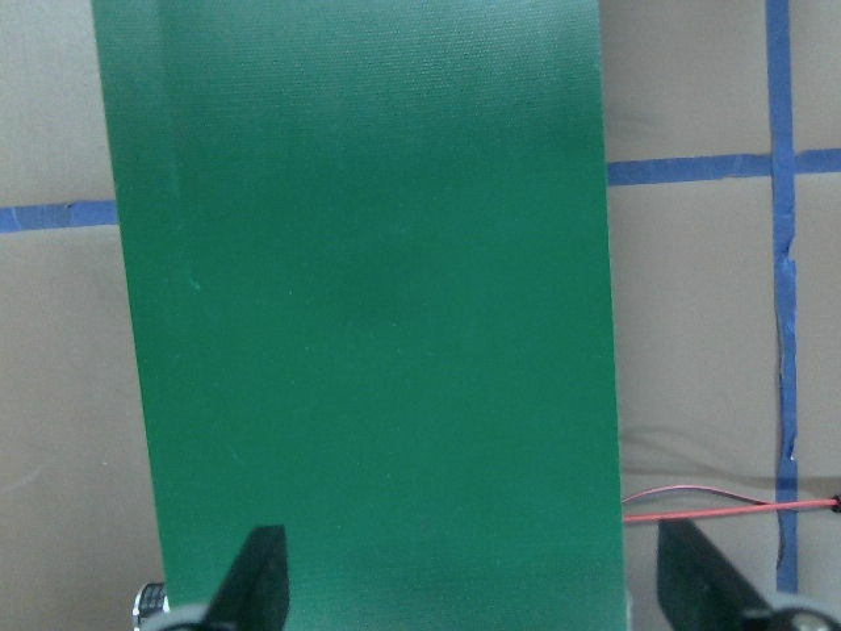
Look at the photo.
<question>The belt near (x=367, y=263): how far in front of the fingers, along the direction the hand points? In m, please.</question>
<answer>0.033 metres</answer>
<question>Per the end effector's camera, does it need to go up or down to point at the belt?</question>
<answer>up</answer>
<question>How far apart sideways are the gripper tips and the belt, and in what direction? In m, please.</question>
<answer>left 0.029 metres</answer>
